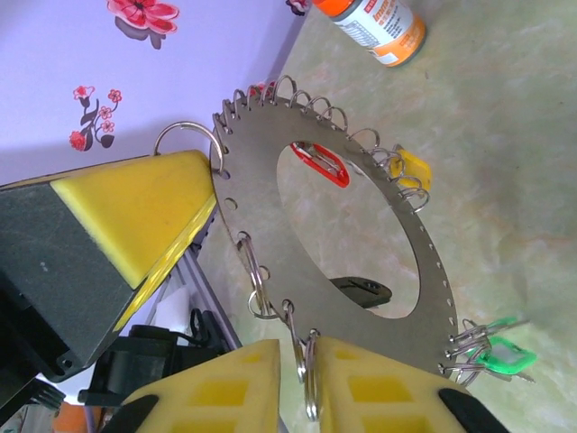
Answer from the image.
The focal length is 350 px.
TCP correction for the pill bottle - 82 millimeters right, 97 millimeters up.
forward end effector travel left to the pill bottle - 291 millimeters.
